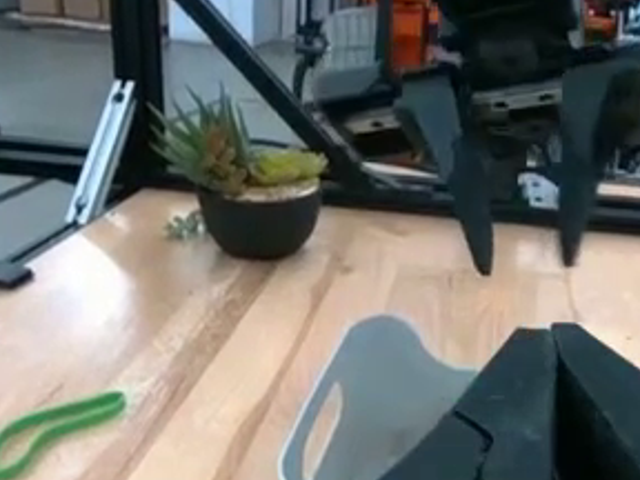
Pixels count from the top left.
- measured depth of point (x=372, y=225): 0.682 metres
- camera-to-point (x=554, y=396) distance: 0.080 metres
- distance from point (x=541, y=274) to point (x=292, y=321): 0.216 metres
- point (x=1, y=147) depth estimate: 0.823 metres
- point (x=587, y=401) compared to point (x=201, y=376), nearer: Point (x=587, y=401)
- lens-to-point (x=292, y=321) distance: 0.508 metres
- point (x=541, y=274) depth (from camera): 0.582 metres
